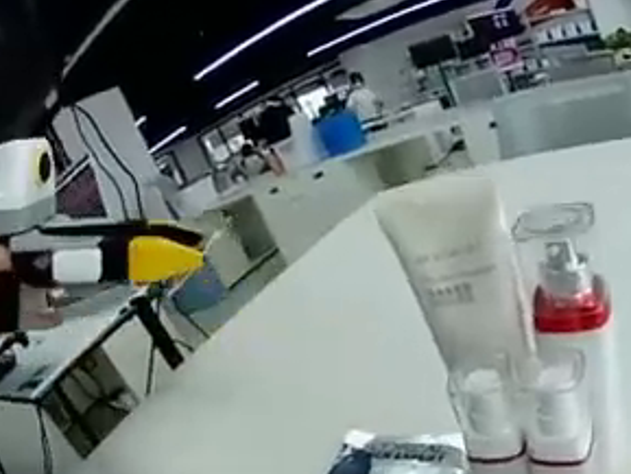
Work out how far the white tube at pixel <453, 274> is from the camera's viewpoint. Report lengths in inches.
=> That's 8.2in.
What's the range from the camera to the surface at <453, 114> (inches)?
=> That's 108.8in.
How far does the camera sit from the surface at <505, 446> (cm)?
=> Roughly 17.0cm from the viewpoint.
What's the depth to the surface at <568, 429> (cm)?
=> Looks like 15.2cm.
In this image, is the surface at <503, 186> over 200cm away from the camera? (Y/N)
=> N
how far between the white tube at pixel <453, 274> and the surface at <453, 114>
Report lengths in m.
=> Roughly 2.796m in a straight line.
